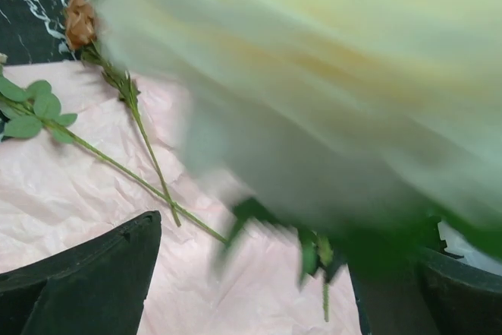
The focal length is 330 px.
how far is the green leaf @ column 23, row 127 in front of gripper along the direction its pointing
0.23 m
For the green leaf @ column 23, row 127, what's the left/right correction for the gripper?
left 0.30 m
